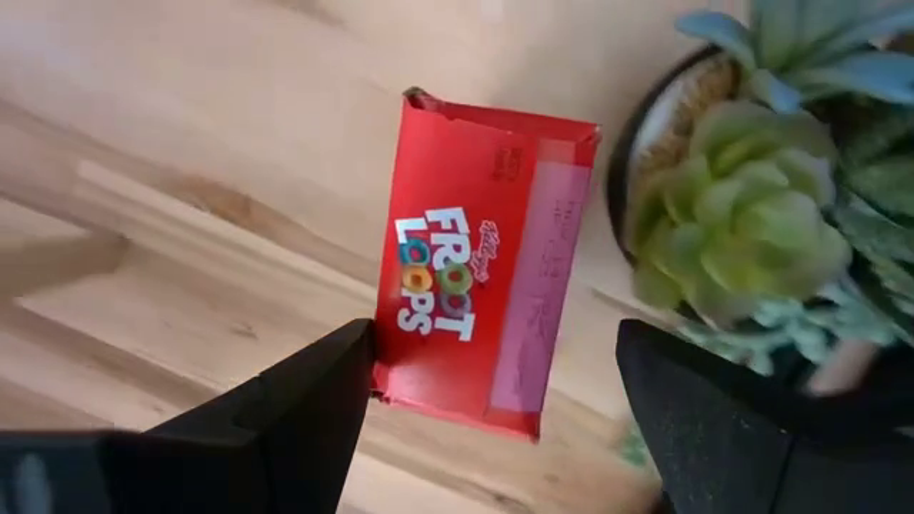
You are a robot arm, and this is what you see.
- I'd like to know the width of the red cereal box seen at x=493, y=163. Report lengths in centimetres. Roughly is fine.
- 4 centimeters
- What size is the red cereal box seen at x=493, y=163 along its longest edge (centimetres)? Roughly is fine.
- 7 centimeters
